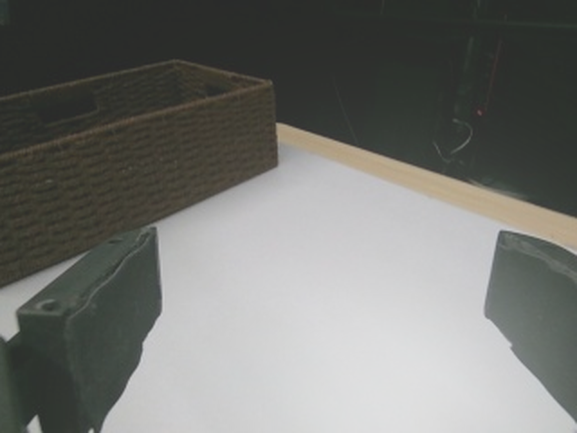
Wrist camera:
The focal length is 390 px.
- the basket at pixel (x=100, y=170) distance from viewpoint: 40 cm
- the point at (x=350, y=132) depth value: 162 cm
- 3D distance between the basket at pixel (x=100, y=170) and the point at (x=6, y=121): 25 cm
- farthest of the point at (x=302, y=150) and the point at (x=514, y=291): the point at (x=302, y=150)
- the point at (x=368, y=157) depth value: 62 cm
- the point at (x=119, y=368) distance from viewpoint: 7 cm
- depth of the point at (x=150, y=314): 9 cm
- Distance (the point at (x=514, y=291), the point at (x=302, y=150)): 54 cm
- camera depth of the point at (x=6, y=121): 53 cm
